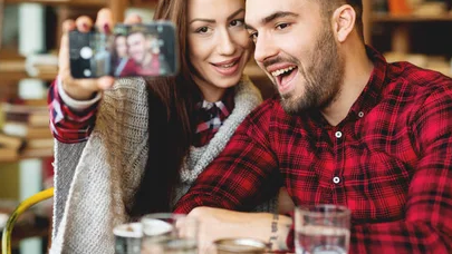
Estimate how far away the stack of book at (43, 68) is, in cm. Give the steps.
Endpoints: (24, 66), (57, 66)
Physical span: about 16.7 cm
Span in the image = 57 - 24 = 33 px
Focal length: about 710 px
Depth = focal length * physical span / span in the image = 710 * 16.7 / 33 = 359.3 cm
